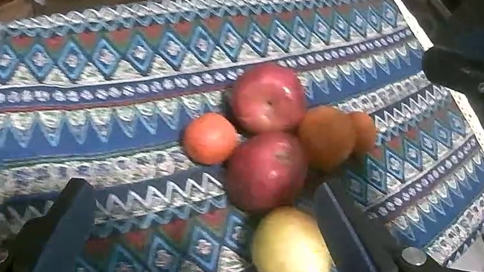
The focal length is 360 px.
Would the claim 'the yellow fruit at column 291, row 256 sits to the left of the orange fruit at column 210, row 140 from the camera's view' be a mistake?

Yes

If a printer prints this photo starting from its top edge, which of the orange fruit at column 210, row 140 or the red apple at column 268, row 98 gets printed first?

The red apple

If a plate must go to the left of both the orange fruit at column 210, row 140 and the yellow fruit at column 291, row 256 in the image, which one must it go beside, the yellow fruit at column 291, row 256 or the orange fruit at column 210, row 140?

The orange fruit

